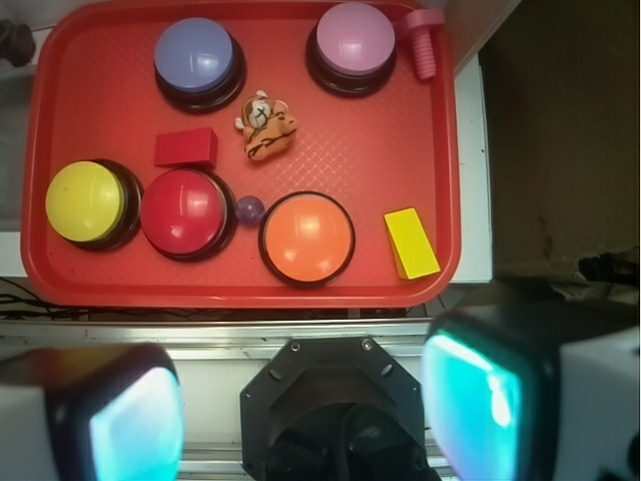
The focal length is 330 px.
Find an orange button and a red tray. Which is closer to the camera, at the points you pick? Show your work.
Orange button: at (306, 239), depth ~ 26.9 cm
Red tray: at (372, 170), depth ~ 30.6 cm
Compare the depths: 26.9 < 30.6
Answer: orange button
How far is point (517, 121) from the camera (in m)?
0.311
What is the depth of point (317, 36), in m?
0.281
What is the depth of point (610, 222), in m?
0.247
